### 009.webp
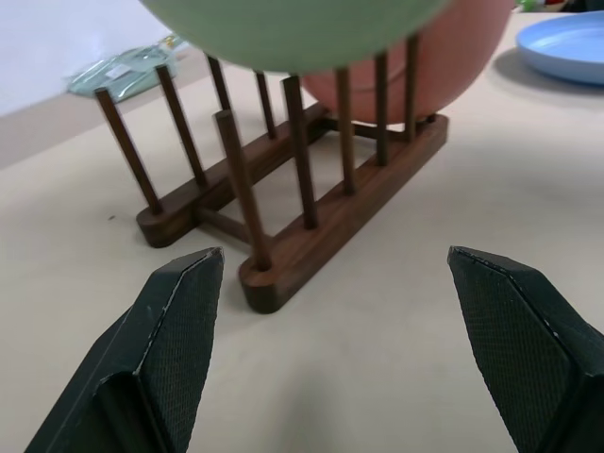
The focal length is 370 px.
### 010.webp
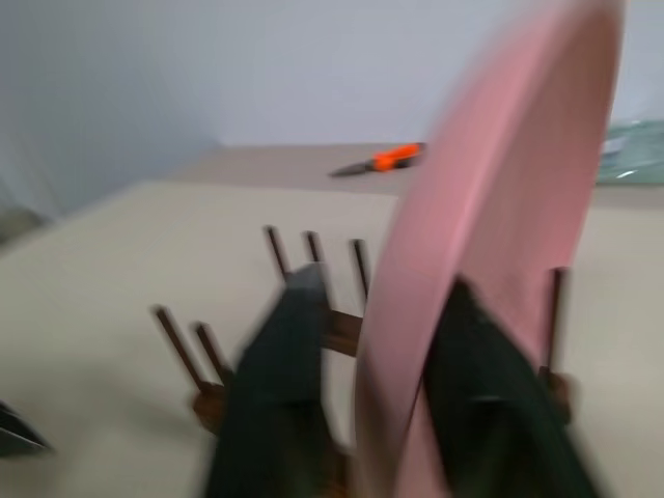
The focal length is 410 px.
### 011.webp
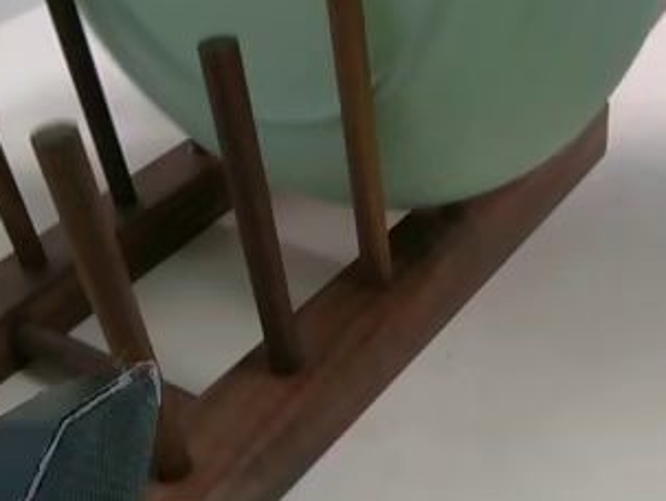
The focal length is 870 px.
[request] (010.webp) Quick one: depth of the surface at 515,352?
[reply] About 6.3 centimeters.
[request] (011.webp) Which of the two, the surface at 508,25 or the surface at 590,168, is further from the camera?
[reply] The farther one is the surface at 590,168.
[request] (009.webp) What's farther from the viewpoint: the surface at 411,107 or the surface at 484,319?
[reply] The surface at 411,107.
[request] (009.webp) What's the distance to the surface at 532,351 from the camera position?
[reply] It's about 6.8 centimeters away.
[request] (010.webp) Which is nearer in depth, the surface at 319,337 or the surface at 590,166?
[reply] The surface at 319,337 sits closer.
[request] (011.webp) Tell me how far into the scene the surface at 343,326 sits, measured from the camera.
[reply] The surface at 343,326 sits about 22.0 centimeters away.
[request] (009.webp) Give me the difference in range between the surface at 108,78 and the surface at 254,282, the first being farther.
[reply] By about 35.9 centimeters.
